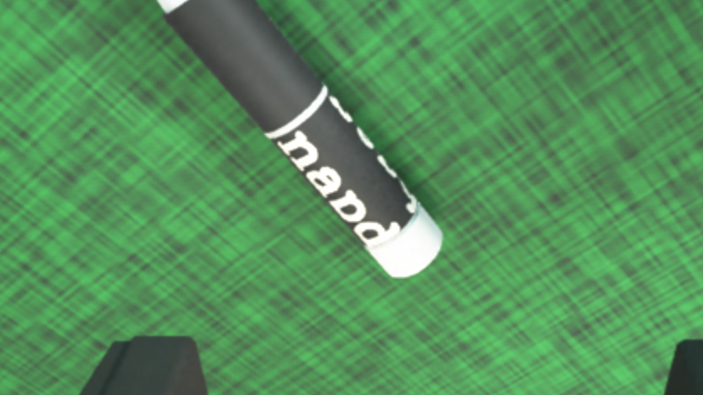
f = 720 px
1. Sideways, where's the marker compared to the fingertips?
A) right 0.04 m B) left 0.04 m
B
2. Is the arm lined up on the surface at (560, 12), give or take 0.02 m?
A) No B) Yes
A
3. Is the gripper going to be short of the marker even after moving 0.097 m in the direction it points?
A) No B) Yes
A
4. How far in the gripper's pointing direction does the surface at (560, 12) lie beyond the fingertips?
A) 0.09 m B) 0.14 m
A
